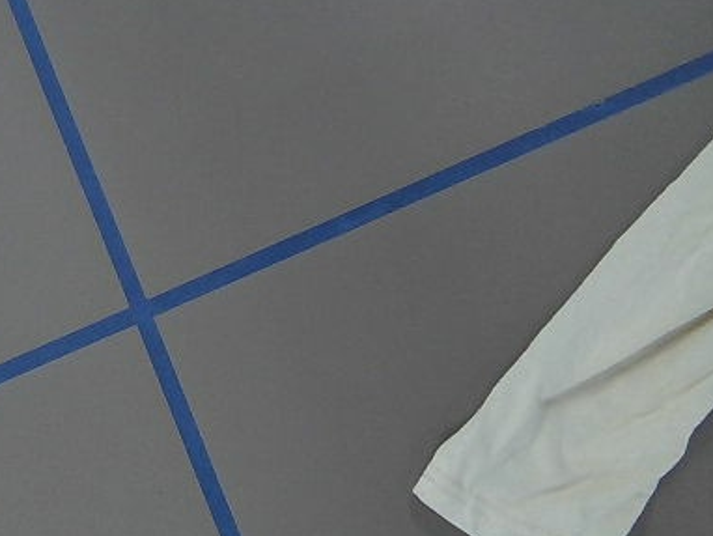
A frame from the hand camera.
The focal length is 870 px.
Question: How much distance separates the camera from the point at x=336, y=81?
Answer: I'd say 0.474 m.

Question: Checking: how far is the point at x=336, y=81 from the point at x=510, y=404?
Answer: Close to 0.193 m.

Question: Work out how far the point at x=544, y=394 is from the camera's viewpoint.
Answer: Somewhere near 0.440 m.

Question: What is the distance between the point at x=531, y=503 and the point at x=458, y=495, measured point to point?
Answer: 0.036 m or so.

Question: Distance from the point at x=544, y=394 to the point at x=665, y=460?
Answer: Roughly 0.066 m in a straight line.

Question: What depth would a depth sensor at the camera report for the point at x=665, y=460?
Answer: Its depth is about 0.439 m.

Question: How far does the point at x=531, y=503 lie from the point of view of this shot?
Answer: 0.436 m or so.

